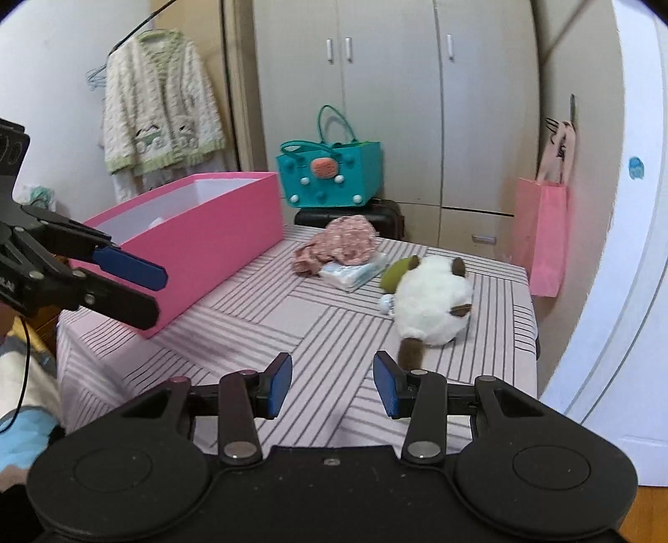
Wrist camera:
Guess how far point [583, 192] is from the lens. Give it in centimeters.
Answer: Roughly 46.9 cm
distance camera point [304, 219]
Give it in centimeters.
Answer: Roughly 103.6 cm
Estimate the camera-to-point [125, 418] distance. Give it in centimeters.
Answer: Roughly 6.0 cm
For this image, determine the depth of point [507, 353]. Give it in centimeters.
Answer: Roughly 25.6 cm
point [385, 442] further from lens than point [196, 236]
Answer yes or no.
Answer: No
